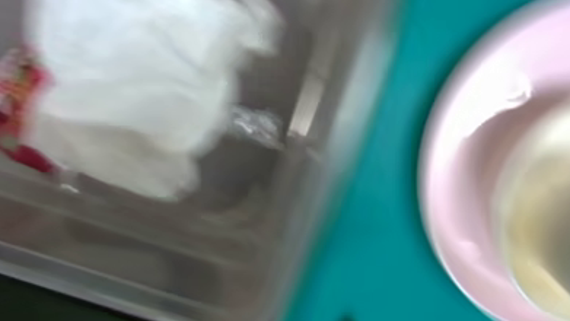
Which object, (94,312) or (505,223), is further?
(94,312)

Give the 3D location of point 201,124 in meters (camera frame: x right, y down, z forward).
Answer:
(-0.042, -0.018, 0.237)

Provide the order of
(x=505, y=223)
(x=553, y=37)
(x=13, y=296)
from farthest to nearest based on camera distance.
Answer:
(x=13, y=296), (x=553, y=37), (x=505, y=223)

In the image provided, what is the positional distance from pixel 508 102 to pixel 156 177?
191 millimetres

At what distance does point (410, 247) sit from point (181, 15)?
17.9cm

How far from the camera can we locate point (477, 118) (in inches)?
10.30

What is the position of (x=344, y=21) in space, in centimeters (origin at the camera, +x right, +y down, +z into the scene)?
(3.1, -7.4, 26.3)

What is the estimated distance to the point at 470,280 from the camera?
265 millimetres

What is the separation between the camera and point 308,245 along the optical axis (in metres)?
0.278

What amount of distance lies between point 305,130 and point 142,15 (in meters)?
0.105

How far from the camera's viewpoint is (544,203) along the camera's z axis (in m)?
0.223

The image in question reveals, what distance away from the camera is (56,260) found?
0.277 metres

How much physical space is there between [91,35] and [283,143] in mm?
113

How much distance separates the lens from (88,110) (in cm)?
23.1

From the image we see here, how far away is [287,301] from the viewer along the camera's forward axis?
282 millimetres

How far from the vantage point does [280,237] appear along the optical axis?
10.89 inches

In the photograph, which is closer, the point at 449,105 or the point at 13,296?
the point at 449,105

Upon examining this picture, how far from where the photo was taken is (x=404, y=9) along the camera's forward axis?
26.5cm

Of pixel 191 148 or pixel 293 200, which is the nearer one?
pixel 191 148

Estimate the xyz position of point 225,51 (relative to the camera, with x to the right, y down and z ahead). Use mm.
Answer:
(-28, -49, 221)

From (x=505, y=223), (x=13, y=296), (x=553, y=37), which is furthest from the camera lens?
(x=13, y=296)

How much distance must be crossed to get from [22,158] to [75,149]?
3.5 cm

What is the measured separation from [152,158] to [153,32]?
0.209 feet
